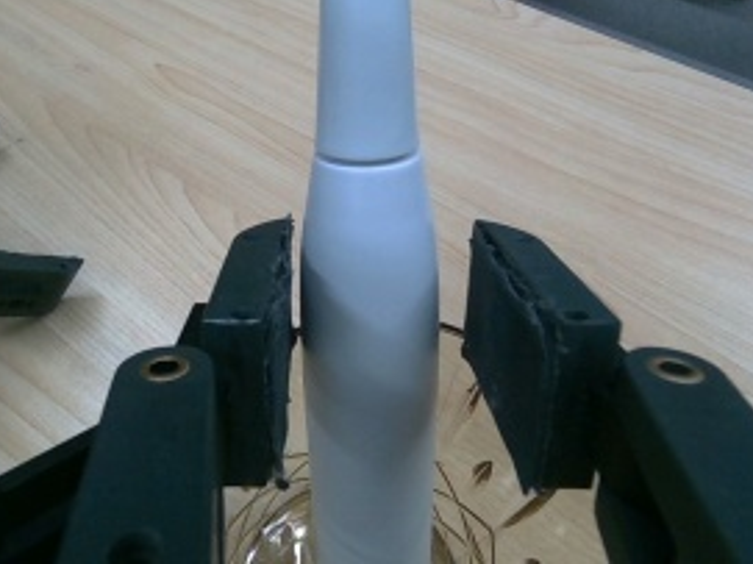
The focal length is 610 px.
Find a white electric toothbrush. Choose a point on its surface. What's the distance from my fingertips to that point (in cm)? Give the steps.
Where the fingertips would meet: pixel (376, 276), depth ~ 11.2 cm
White electric toothbrush: pixel (368, 248), depth ~ 8.6 cm
Ahead = object depth - fingertip depth = 8.6 - 11.2 = -2.6 cm
Right of the fingertips ~ -0.3 cm
Down from the fingertips ~ -0.6 cm
Distance = sqrt(ahead**2 + right**2 + down**2) = sqrt((-2.6)**2 + (-0.3)**2 + (-0.6)**2) = 2.7 cm
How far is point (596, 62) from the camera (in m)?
0.34
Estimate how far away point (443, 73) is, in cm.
32.7
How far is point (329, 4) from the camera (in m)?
0.08
